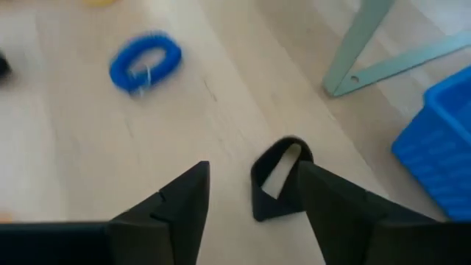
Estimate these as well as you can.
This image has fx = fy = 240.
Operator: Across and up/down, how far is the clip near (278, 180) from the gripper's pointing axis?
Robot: right by 0.7 inches; down by 1.1 inches
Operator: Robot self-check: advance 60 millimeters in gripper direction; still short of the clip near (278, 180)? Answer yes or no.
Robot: no
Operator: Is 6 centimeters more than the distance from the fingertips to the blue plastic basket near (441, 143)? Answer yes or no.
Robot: no
